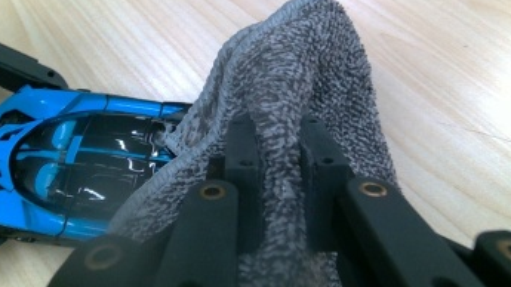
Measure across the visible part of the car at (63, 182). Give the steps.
True size ≈ 6.4 cm
Endpoints: (56, 241), (75, 90)
Size in the image = sqrt((75 - 56)^2 + (241 - 90)^2) = 152 px
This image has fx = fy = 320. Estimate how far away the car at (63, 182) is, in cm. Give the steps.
Distance from the camera = focal length * true size / size in the image = 320 * 6.4 / 152 = 13.5 cm
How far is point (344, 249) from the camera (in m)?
0.065
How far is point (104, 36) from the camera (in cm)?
18.9
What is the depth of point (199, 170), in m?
0.088
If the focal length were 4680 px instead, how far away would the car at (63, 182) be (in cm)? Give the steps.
Distance from the camera = focal length * true size / size in the image = 4680 * 6.4 / 152 = 197.1 cm
